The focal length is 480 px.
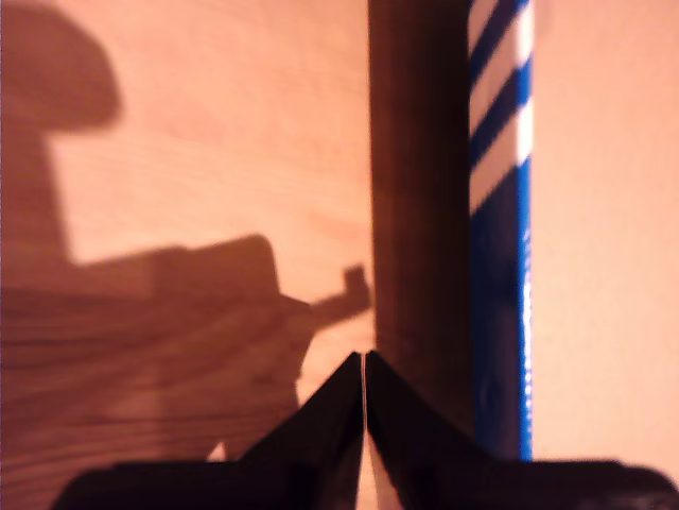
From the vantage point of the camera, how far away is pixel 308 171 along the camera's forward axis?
0.543 feet

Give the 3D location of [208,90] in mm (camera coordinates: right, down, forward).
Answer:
(-42, -52, 143)

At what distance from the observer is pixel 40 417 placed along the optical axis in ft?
0.395

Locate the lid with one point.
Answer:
[499, 213]

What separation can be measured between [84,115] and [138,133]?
13 millimetres

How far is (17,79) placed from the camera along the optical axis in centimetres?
11.5

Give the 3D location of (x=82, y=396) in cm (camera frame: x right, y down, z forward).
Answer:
(-7.0, 3.4, 12.6)

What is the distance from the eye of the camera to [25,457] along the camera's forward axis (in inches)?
4.67

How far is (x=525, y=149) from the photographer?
11.5 cm

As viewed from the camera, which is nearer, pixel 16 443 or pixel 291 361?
pixel 16 443

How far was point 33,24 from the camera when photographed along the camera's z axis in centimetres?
11.6

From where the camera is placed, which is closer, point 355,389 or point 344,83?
point 355,389

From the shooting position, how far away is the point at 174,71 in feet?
0.449

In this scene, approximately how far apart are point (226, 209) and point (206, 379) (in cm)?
5.2

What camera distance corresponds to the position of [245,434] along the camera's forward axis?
15.5 centimetres

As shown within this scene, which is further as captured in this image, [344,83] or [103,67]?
[344,83]

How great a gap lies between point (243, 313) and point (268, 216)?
0.033 metres
